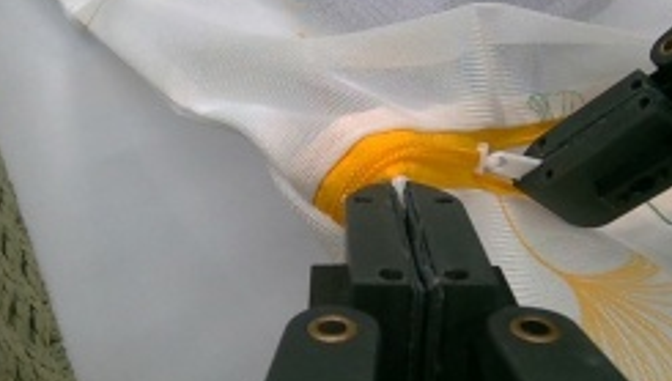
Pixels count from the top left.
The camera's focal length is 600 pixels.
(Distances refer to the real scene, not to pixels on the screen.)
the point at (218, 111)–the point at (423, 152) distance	3 in.
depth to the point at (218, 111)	7 in.
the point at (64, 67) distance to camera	11 in.
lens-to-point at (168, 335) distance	7 in.
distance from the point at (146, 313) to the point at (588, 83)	6 in.
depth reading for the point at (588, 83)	7 in.
